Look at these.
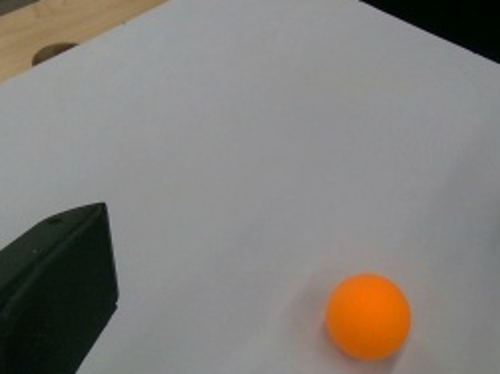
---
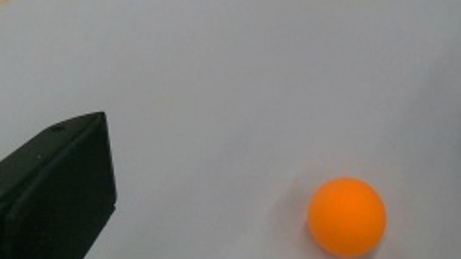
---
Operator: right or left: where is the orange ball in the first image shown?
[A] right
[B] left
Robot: [A] right
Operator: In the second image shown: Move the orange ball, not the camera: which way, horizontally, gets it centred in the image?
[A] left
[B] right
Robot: [A] left
